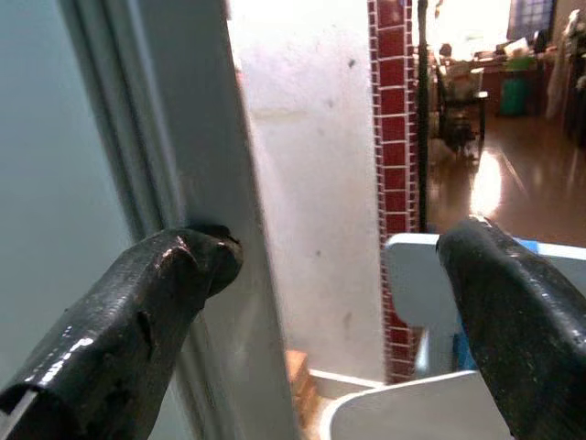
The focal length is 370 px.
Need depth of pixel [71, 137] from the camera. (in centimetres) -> 8.6
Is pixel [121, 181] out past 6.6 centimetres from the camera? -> Yes
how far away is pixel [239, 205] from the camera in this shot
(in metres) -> 0.104
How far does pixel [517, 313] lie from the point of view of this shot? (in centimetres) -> 6.7
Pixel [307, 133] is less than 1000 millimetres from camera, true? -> Yes
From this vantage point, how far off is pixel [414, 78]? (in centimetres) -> 66.7
